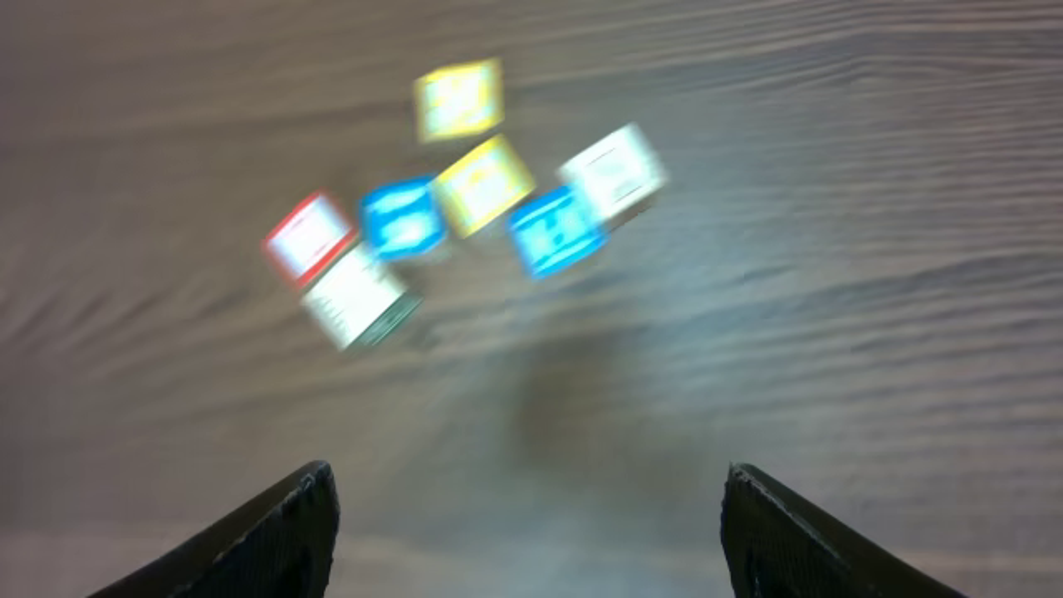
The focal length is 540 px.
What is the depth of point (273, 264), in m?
0.27
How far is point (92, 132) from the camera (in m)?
0.29
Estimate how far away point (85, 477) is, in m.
0.28
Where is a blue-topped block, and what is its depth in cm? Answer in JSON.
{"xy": [558, 233], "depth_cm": 21.6}
